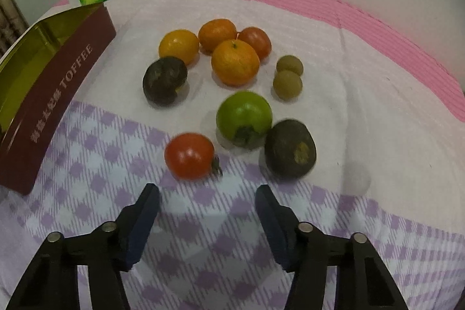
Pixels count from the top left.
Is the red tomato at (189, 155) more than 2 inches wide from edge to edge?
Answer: nope
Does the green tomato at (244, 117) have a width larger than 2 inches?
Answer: nope
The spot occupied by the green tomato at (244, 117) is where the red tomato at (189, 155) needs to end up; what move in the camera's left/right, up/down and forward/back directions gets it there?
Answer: right: 1.3 inches, then up: 0.9 inches, then forward: 0.1 inches
